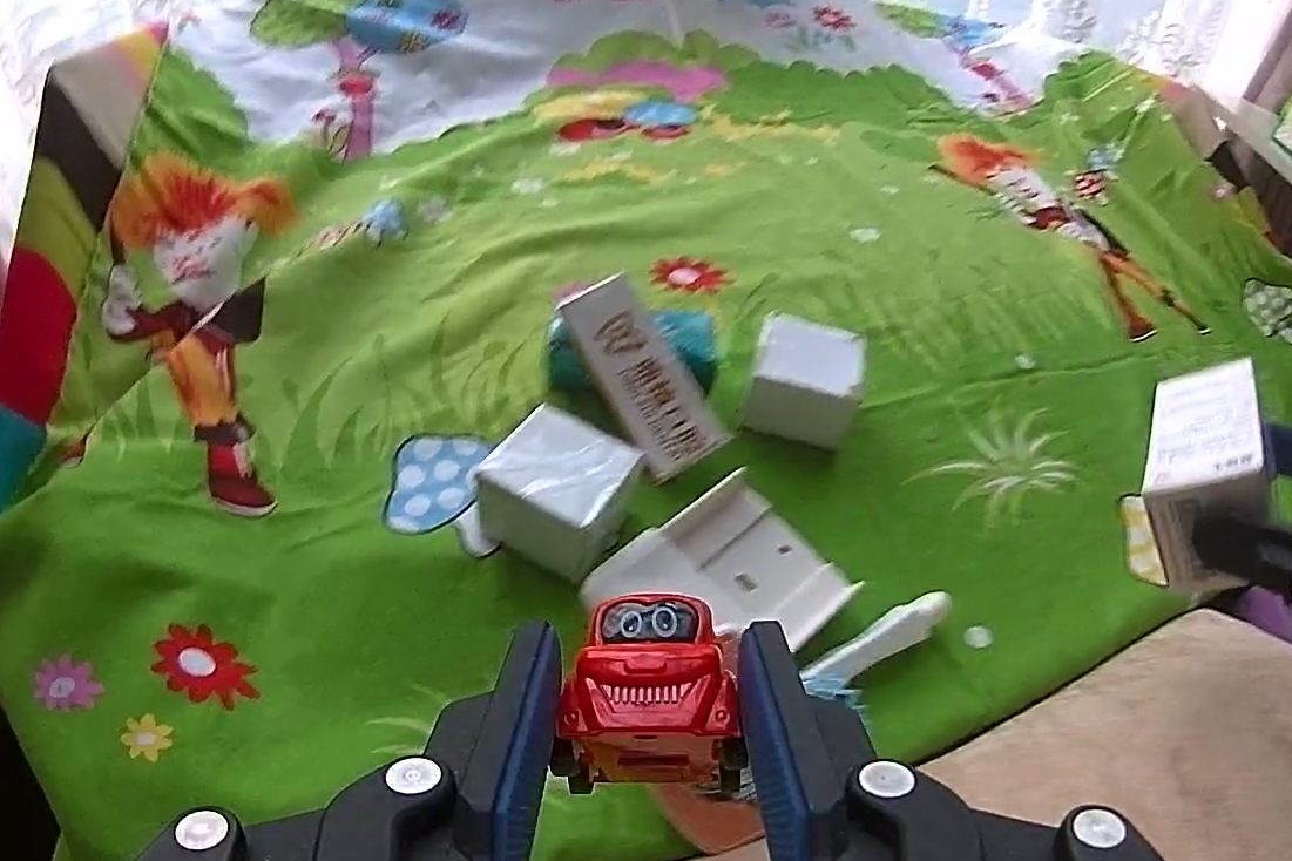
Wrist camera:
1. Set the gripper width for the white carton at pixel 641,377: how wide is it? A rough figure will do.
About 3 centimeters.
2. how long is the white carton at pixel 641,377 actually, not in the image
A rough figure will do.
About 8 centimeters.
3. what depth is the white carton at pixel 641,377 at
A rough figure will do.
About 27 centimeters.
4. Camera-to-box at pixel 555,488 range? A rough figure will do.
About 23 centimeters.
